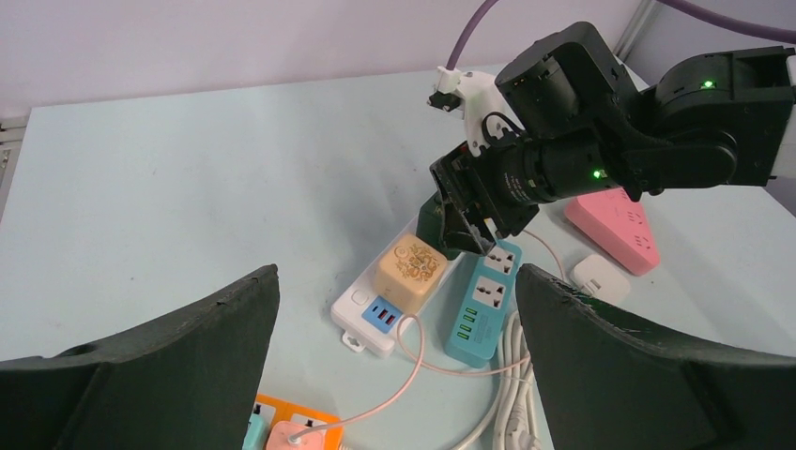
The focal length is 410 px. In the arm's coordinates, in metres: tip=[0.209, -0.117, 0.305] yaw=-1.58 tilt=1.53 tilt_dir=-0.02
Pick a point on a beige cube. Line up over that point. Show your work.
Beige cube: pixel (413, 264)
Spot straight below the gripper: (365, 435)
Offset right in the picture ≈ 0.038 m
Offset up in the picture ≈ 0.139 m
Picture right, in the arm's axes = (cos(yaw), sin(yaw)) = (cos(-1.58), sin(-1.58)) = (-0.009, -1.000)
Picture up, in the arm's axes = (-sin(yaw), cos(yaw)) = (1.000, -0.009)
Move = offset right × picture right + offset up × picture up = 0.038 × (-0.009, -1.000) + 0.139 × (1.000, -0.009) = (0.139, -0.039) m
New position = tip + move = (0.209, -0.117) + (0.139, -0.039) = (0.348, -0.156) m
Length of the move = √(0.139² + (-0.039)²) = 0.144 m
Lined up to begin with (within 0.02 m)? 0.144 ≥ 0.02, so no
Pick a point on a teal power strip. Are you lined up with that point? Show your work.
Teal power strip: pixel (471, 346)
Spot straight below the gripper: (365, 435)
Offset right in the picture ≈ 0.107 m
Offset up in the picture ≈ 0.082 m
Picture right, in the arm's axes = (cos(yaw), sin(yaw)) = (cos(-1.58), sin(-1.58)) = (-0.009, -1.000)
Picture up, in the arm's axes = (-sin(yaw), cos(yaw)) = (1.000, -0.009)
Move = offset right × picture right + offset up × picture up = 0.107 × (-0.009, -1.000) + 0.082 × (1.000, -0.009) = (0.081, -0.108) m
New position = tip + move = (0.209, -0.117) + (0.081, -0.108) = (0.290, -0.225) m
Length of the move = √(0.081² + (-0.108)²) = 0.135 m
Lined up (within 0.02 m)? 0.135 ≥ 0.02, so no
